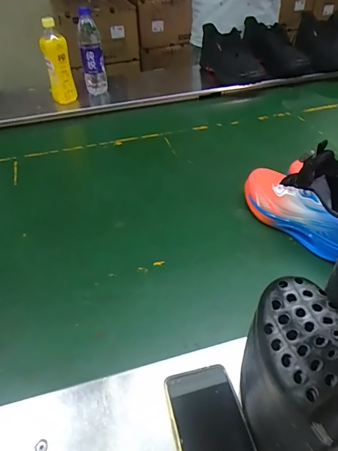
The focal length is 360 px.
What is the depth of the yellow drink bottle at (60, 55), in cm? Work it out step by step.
Edges: (46, 16), (68, 104)
True size ≈ 27.3 cm
Size in pixels = √((68 - 46)² + (104 - 16)²) = 91 px
Depth = focal length · true size / size in pixels = 360 · 27.3 / 91 = 108.0 cm
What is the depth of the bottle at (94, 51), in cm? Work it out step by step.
Edges: (83, 6), (98, 95)
True size ≈ 28.4 cm
Size in pixels = √((98 - 83)² + (95 - 6)²) = 90 px
Depth = focal length · true size / size in pixels = 360 · 28.4 / 90 = 113.6 cm
